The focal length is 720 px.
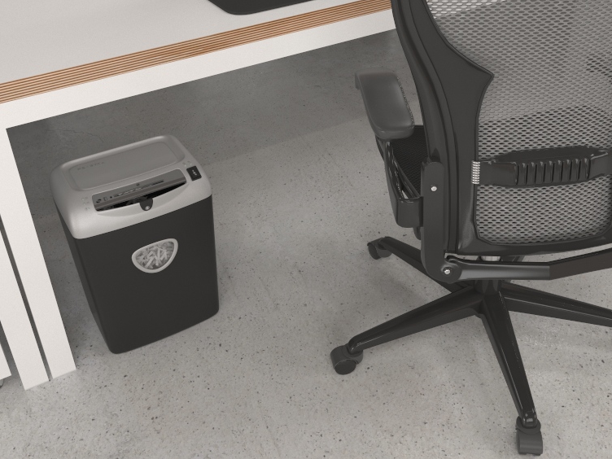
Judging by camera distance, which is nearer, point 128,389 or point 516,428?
point 516,428

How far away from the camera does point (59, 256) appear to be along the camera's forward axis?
2190 mm

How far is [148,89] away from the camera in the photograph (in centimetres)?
153

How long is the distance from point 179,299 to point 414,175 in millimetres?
686

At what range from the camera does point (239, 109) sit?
294 cm

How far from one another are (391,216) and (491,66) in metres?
1.10

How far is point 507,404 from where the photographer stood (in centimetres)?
168

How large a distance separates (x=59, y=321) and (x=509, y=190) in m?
1.07

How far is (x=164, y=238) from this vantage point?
1706 mm

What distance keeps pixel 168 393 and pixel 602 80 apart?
3.86ft

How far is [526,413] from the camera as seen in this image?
5.08 ft

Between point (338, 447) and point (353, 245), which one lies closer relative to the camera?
point (338, 447)

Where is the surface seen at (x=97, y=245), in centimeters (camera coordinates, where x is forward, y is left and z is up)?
(163, 47, -3)

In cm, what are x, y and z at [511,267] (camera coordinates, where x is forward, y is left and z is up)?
(138, -39, -7)

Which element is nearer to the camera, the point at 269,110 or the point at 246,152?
the point at 246,152

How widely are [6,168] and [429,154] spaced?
848mm

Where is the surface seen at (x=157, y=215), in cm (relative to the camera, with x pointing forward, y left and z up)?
(166, 34, 3)

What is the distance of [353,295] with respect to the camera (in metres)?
2.00

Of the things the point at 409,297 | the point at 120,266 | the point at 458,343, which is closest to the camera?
the point at 120,266

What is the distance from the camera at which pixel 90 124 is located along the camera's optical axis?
113 inches

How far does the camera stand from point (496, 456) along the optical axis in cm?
157

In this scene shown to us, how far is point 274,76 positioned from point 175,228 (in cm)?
164

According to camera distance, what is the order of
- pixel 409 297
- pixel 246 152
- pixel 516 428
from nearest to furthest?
1. pixel 516 428
2. pixel 409 297
3. pixel 246 152
